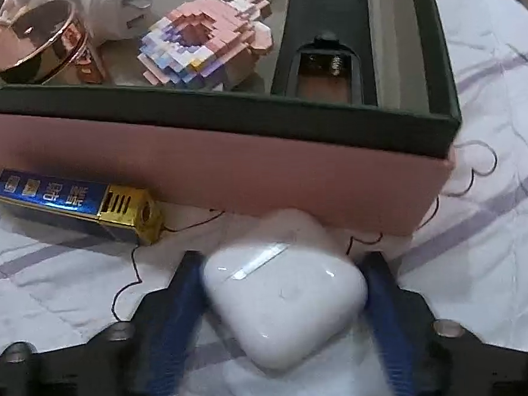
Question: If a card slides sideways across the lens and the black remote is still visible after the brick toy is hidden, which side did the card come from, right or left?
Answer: left

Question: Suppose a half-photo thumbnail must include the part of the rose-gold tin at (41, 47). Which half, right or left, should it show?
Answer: left

